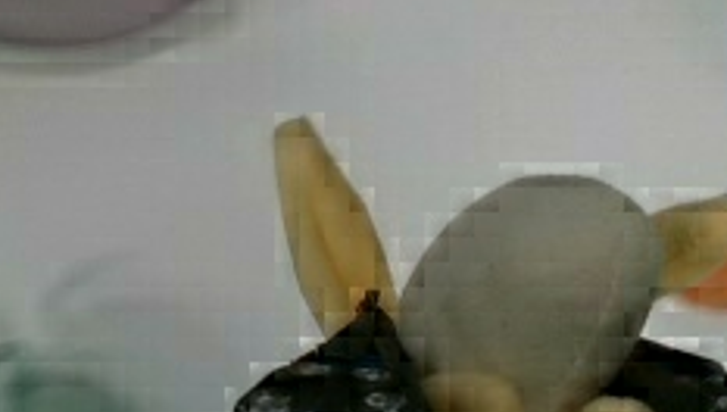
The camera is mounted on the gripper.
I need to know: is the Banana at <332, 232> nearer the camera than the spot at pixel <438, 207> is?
yes
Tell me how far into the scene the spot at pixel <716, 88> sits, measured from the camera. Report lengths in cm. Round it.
50 centimetres
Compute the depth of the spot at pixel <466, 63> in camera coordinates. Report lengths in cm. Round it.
50 centimetres
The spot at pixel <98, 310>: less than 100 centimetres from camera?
yes
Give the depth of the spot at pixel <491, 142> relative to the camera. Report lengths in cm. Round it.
50 centimetres
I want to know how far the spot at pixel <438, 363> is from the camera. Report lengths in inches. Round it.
6 inches
